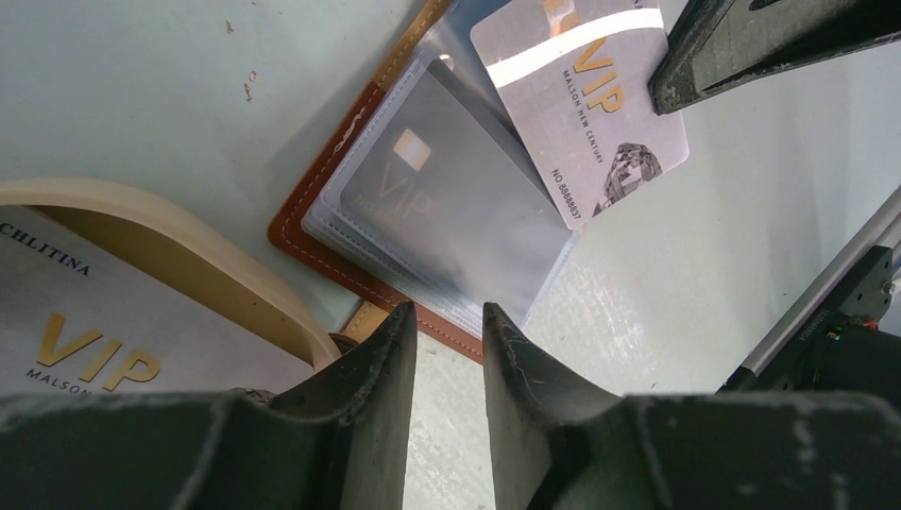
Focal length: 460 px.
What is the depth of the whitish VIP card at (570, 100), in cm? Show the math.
Real size ≈ 5.4 cm
Edges: (516, 128), (665, 52)
Apparent size = √((665 − 516)² + (128 − 52)²) = 167 px
Depth = focal length × real size ÷ apparent size = 460 × 5.4 ÷ 167 = 14.9 cm
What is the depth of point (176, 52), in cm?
11.4
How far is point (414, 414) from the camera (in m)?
0.180
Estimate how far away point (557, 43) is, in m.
0.142
